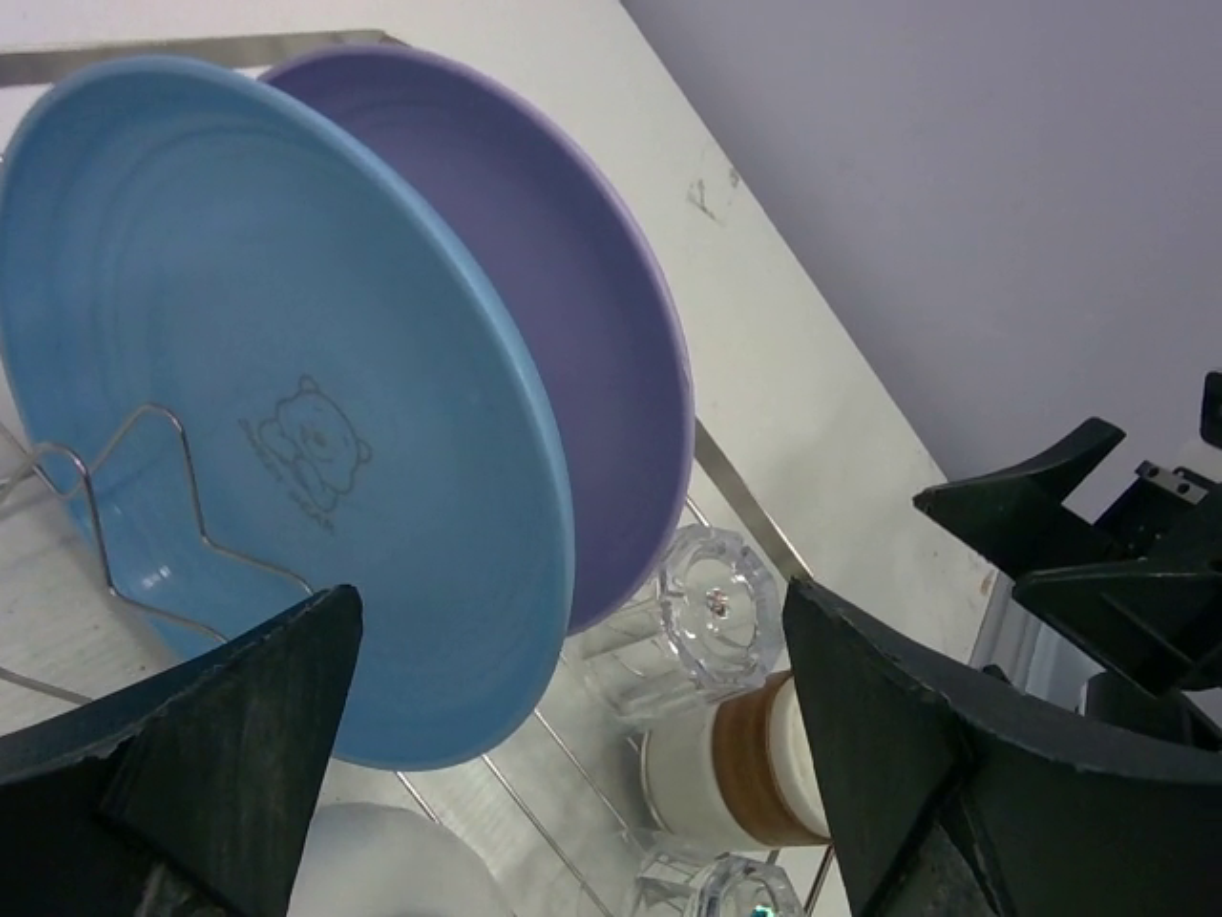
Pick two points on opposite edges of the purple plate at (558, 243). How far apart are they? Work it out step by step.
Real size ≈ 15.4 cm
Edges: (393, 49), (666, 542)
Size in pixels = √((666 − 393)² + (542 − 49)²) = 564 px
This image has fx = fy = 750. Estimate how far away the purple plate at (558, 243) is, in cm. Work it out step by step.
Depth = focal length × real size / size in pixels = 750 × 15.4 / 564 = 20.5 cm
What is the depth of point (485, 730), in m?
0.196
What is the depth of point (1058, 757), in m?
0.066
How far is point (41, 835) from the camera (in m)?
0.064
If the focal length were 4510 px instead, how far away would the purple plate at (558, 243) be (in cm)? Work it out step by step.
Depth = focal length × real size / size in pixels = 4510 × 15.4 / 564 = 123.1 cm
